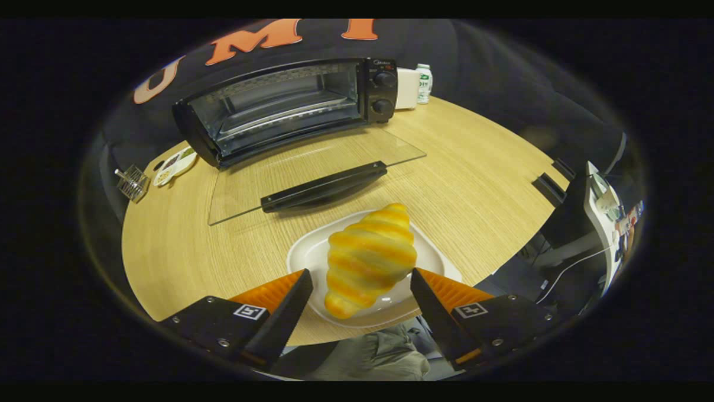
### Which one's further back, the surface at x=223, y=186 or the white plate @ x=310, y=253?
The surface at x=223, y=186.

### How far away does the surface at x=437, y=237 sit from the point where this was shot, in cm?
Approx. 20.6 centimetres.

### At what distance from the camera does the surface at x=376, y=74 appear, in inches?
Approx. 9.9 inches.

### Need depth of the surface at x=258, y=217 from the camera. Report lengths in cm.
Approx. 23.0 centimetres.

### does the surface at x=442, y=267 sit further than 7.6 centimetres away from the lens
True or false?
True.

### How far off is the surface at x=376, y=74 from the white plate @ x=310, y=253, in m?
Approx. 0.320 metres.

